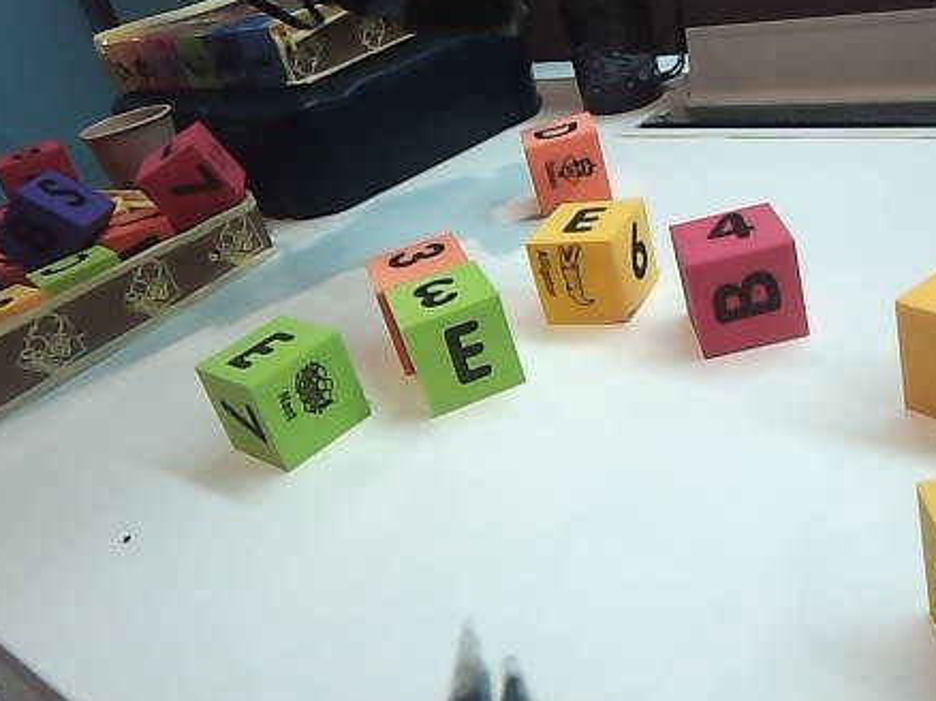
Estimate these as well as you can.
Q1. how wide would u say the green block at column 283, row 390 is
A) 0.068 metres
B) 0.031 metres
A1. A)

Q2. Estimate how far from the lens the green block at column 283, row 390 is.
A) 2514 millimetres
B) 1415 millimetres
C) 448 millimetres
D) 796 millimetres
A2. C)

